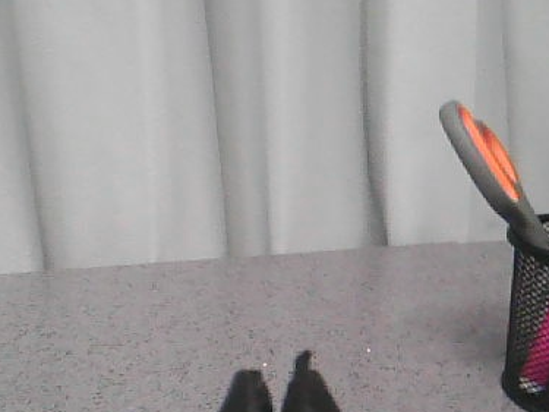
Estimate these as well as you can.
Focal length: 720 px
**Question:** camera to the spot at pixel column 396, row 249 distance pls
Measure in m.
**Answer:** 0.672

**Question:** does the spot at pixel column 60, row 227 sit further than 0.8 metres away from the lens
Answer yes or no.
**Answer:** no

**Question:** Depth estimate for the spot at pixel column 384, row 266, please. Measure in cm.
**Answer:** 63.0

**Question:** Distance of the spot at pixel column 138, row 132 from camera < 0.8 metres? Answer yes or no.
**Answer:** yes

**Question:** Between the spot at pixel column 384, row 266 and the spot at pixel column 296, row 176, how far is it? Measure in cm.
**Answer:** 11.0

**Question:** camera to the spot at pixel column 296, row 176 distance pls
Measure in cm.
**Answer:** 64.1

